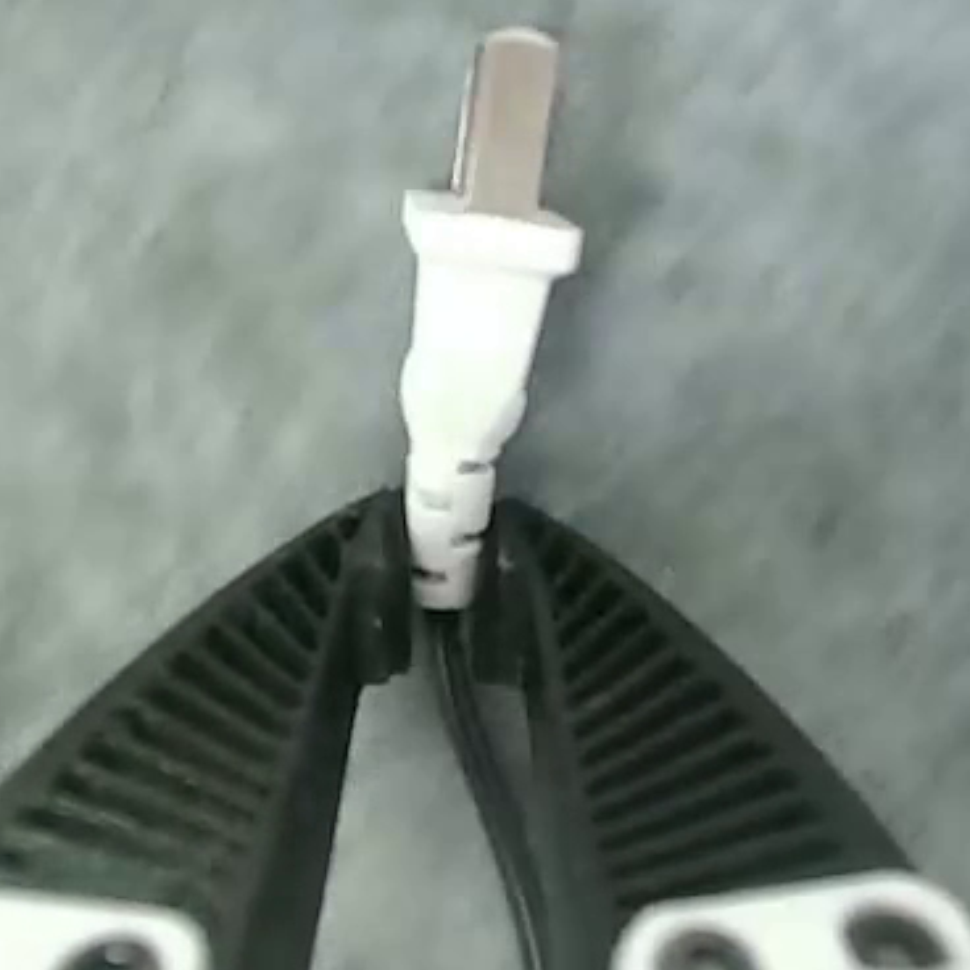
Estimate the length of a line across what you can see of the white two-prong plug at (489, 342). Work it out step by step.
Real size ≈ 4.9 cm
Endpoints: (484, 530), (498, 29)
Size in pixels = √((498 − 484)² + (530 − 29)²) = 501 px
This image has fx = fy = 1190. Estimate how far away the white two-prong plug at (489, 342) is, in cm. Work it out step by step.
Depth = focal length × real size / size in pixels = 1190 × 4.9 / 501 = 11.6 cm
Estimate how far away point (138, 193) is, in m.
0.129
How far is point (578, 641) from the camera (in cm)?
10.6
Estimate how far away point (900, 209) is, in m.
0.128
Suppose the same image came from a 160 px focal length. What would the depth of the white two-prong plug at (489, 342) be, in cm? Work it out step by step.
Depth = focal length × real size / size in pixels = 160 × 4.9 / 501 = 1.6 cm
